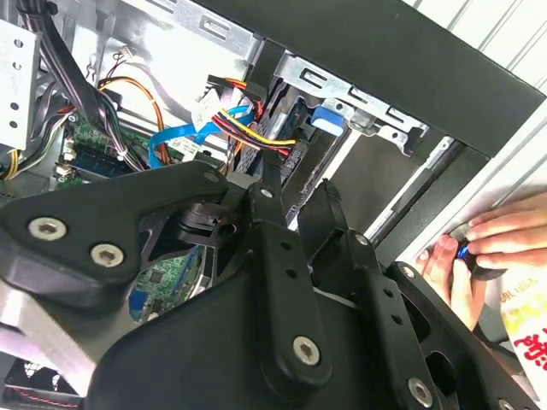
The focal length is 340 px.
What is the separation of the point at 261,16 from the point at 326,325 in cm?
11.6

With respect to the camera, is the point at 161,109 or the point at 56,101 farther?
the point at 161,109

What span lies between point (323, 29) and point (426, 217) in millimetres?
119

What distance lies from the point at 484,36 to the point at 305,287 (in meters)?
0.34

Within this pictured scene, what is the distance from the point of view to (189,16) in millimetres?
133

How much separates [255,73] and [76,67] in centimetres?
10.7

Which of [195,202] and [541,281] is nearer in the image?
[195,202]

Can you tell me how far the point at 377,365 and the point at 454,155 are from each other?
14.0 centimetres

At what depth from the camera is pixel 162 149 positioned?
11.53 inches

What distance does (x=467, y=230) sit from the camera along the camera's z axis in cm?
42.2

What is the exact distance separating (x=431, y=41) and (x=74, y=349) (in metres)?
0.16

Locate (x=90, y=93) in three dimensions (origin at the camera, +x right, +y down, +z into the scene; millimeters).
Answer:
(-106, -64, 196)

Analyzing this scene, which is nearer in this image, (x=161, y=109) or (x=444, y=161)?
(x=444, y=161)

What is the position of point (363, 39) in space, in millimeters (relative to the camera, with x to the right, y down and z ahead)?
(38, -68, 139)

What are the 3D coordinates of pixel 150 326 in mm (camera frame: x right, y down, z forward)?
(-22, 23, 62)

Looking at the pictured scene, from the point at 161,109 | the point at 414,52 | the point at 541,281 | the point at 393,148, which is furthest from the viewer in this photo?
the point at 541,281

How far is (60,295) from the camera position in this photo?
6.2 centimetres

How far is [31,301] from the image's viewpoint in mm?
61

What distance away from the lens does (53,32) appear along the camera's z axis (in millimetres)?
168

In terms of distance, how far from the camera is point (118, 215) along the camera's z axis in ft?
0.25

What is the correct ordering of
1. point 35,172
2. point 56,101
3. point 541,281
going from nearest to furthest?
point 56,101
point 35,172
point 541,281

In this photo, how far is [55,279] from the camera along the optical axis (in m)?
0.06

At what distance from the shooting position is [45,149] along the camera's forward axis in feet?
1.06
